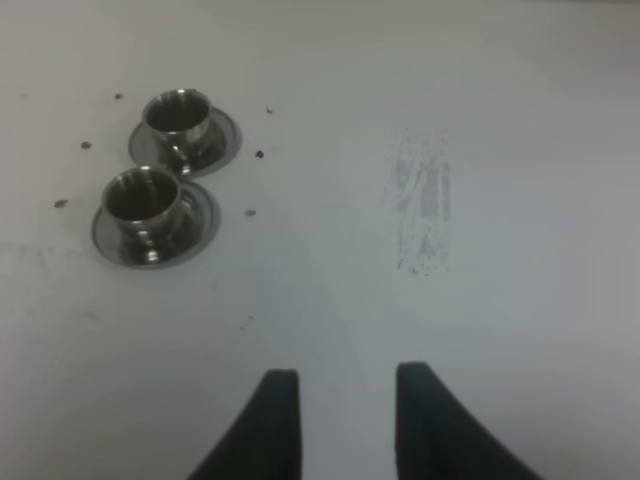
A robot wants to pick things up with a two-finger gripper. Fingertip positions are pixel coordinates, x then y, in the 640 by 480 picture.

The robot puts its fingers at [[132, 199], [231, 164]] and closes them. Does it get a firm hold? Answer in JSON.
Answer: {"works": false, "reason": "finger_hits_object"}

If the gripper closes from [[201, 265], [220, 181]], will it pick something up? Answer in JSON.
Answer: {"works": false, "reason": "misses"}

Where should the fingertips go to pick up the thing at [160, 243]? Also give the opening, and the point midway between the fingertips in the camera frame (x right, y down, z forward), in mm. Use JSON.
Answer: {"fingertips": [[88, 225], [195, 190]], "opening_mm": 86, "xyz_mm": [-139, -29, 480]}

